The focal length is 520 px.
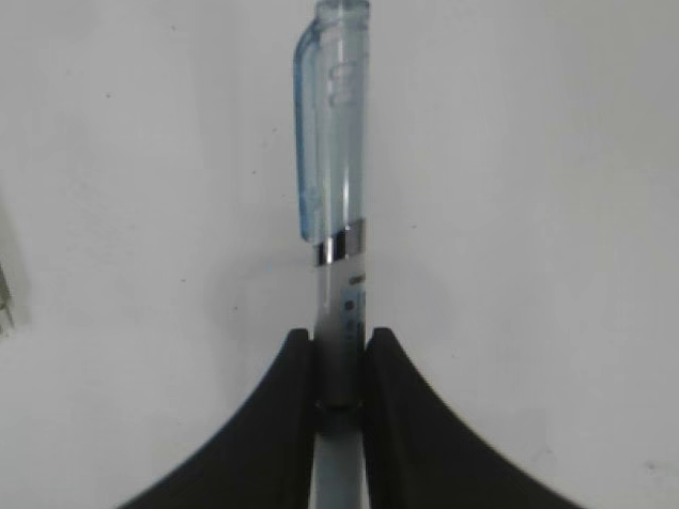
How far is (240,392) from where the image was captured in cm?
20.6

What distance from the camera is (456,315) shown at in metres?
0.20

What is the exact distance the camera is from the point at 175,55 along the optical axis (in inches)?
6.83

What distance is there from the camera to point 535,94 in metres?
0.18

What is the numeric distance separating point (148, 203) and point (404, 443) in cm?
14.2

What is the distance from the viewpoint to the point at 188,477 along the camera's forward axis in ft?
0.22

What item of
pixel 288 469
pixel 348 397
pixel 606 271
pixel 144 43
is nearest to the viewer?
pixel 288 469

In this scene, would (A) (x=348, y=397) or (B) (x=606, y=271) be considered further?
(B) (x=606, y=271)

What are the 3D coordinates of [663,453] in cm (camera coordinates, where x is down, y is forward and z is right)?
(8.0, 21.5, 13.0)

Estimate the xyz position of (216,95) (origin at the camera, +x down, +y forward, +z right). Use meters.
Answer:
(-0.054, 0.177, -0.042)

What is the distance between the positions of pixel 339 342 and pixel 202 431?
127mm

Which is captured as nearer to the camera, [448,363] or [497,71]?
[497,71]

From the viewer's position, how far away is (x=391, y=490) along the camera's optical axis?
7.7 centimetres

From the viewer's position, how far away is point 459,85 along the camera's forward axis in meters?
0.18

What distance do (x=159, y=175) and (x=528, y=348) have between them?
0.494 ft

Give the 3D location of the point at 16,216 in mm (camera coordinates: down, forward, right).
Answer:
(-14, 187, -114)

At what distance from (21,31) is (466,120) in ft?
0.49

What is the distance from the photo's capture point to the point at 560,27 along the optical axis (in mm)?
173

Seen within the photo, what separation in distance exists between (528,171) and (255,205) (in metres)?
0.10

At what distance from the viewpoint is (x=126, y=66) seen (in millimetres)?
174

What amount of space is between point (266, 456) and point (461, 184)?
13.6 centimetres

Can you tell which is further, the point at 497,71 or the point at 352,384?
the point at 497,71

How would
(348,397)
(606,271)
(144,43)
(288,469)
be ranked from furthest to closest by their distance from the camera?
(606,271) > (144,43) > (348,397) > (288,469)
